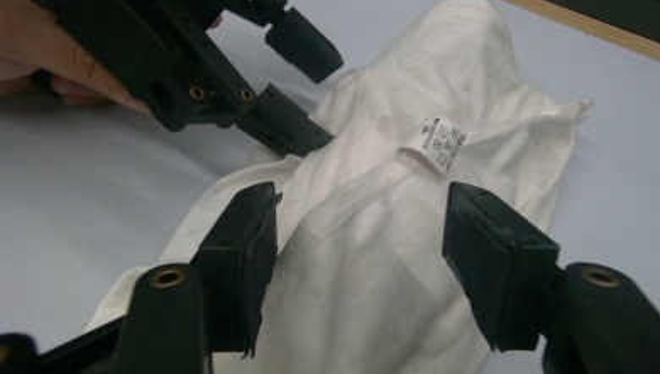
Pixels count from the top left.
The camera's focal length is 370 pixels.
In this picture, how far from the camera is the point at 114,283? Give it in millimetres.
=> 133 millimetres.
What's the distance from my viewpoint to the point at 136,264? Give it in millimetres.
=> 139 millimetres.
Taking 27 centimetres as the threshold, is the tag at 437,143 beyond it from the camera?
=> Nope.
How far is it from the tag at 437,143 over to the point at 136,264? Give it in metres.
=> 0.121 metres.
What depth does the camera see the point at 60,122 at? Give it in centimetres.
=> 18.4 centimetres.
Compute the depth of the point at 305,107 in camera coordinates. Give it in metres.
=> 0.212 metres.
